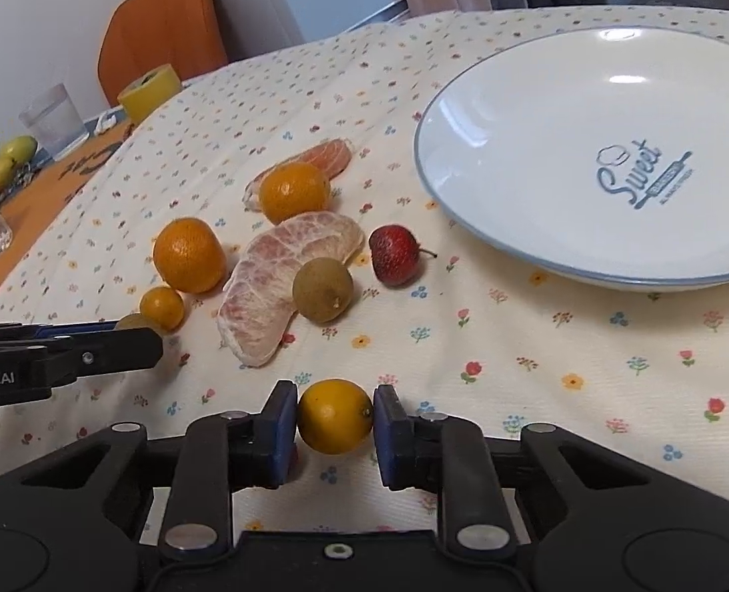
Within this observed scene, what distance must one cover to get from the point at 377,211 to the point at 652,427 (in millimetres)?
173

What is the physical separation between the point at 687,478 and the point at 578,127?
7.43 inches

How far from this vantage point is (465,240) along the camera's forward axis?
0.703 ft

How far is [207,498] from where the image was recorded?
0.217 feet

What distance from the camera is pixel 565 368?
163 mm

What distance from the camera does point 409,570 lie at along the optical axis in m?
0.054

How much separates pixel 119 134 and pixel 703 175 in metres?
0.642

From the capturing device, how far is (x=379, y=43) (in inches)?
16.05

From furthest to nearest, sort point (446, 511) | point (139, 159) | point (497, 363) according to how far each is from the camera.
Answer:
1. point (139, 159)
2. point (497, 363)
3. point (446, 511)

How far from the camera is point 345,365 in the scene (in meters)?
0.199

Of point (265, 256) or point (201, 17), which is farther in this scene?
point (201, 17)

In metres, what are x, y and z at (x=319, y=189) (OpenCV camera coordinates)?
(-0.023, -0.055, 0.255)

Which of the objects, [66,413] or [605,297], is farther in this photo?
[66,413]

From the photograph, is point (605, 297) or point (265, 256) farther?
point (265, 256)

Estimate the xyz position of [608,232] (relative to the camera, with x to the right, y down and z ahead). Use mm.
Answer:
(103, -26, 190)

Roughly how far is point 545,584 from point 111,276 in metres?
0.333

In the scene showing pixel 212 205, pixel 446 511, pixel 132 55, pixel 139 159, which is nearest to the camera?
pixel 446 511

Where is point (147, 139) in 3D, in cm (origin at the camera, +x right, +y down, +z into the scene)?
(-21.8, -15.7, 45.0)

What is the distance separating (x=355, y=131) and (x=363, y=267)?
0.138 metres

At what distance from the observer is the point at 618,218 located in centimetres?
19.3

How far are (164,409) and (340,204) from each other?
14.5cm

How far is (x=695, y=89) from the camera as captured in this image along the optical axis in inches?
8.35

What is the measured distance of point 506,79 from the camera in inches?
10.05
